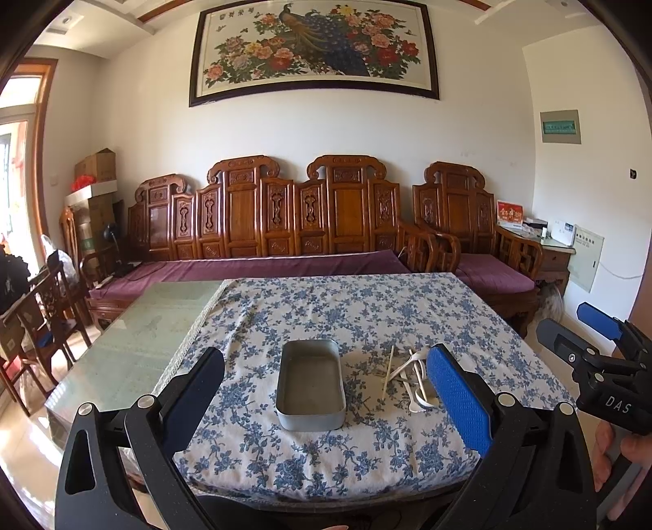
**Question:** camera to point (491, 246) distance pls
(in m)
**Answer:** 1.612

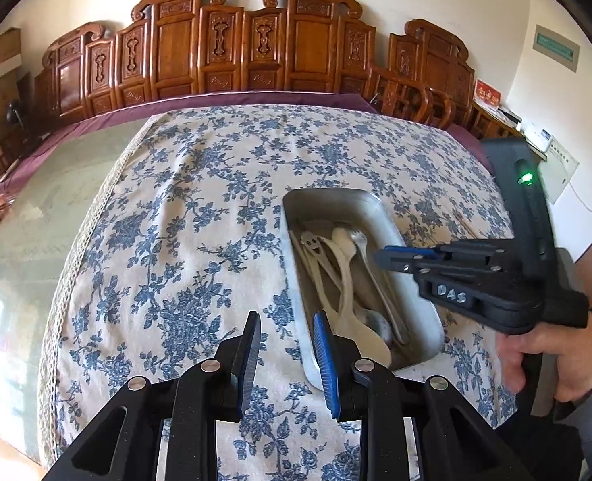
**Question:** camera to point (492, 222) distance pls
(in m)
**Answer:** 0.403

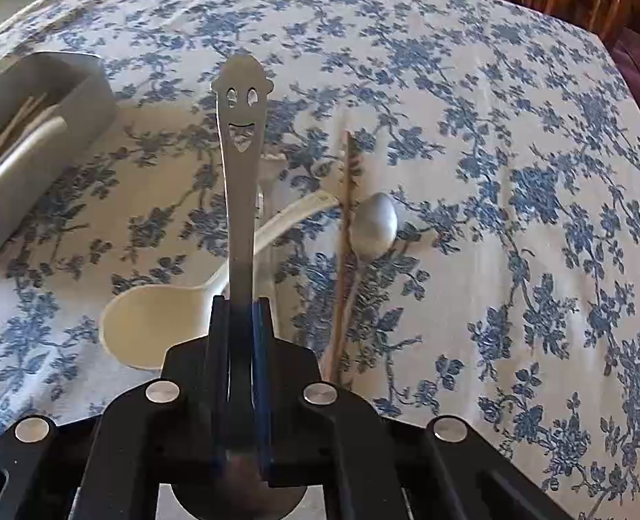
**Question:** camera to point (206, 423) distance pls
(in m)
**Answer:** 0.077

